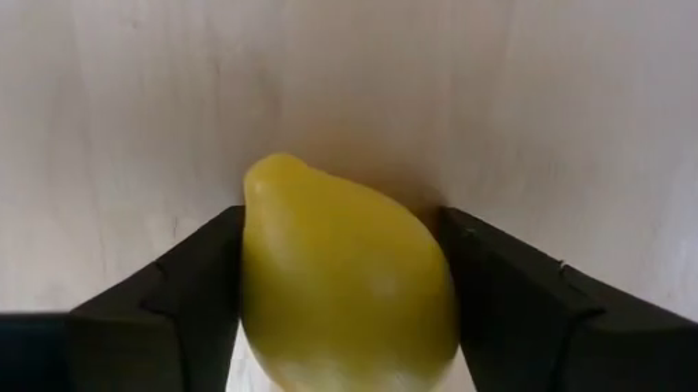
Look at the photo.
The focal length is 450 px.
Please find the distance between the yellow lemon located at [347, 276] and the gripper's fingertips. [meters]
around 0.030 meters

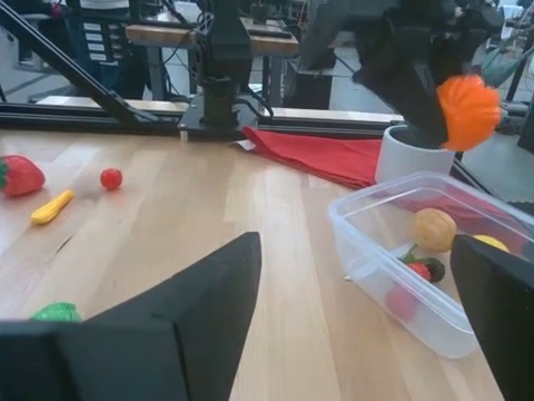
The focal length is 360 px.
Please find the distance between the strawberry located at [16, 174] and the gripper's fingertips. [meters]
around 0.444 meters

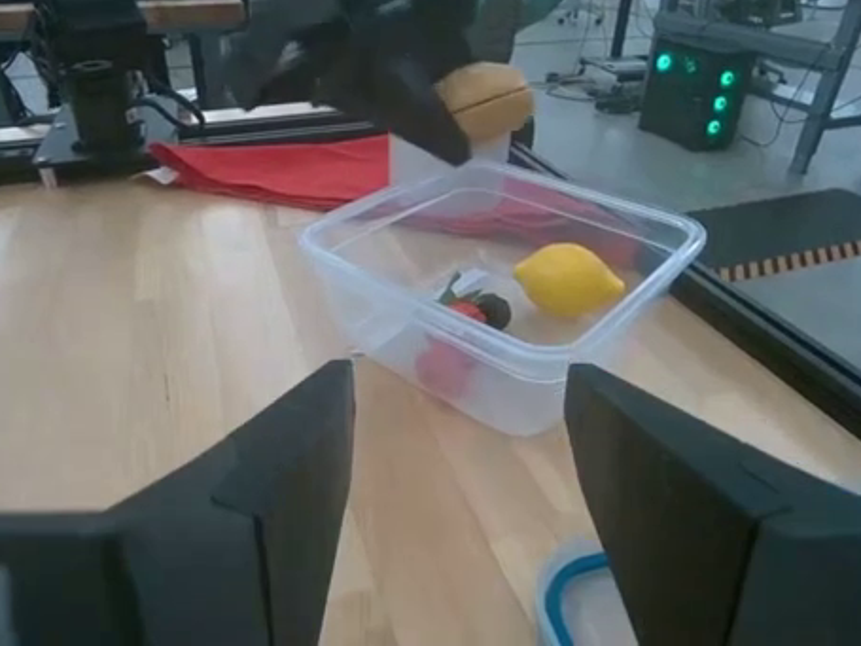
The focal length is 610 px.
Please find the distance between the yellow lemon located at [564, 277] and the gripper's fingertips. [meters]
around 0.266 meters

